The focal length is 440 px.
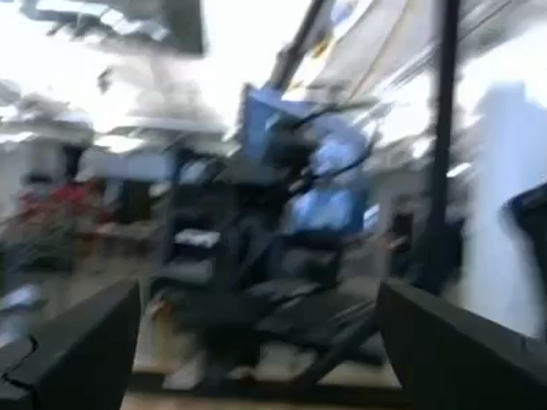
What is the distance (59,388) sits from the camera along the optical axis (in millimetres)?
61

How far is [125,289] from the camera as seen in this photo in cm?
9.4

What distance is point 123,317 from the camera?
0.293 feet

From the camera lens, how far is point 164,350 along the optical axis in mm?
675

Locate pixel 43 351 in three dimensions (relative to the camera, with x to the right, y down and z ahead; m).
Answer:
(-0.036, 0.023, 0.064)

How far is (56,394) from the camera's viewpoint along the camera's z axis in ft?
0.198

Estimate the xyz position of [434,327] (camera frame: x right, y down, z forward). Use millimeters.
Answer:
(30, 23, 87)

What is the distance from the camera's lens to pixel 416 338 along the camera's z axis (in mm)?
93

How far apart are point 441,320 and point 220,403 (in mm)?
532

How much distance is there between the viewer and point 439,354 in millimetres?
85

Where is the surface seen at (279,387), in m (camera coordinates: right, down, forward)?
(0.007, 0.253, 0.609)

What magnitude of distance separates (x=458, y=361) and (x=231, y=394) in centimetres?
55.7

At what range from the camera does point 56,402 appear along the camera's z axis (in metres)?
0.060

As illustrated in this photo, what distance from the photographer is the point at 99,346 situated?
7.6 centimetres
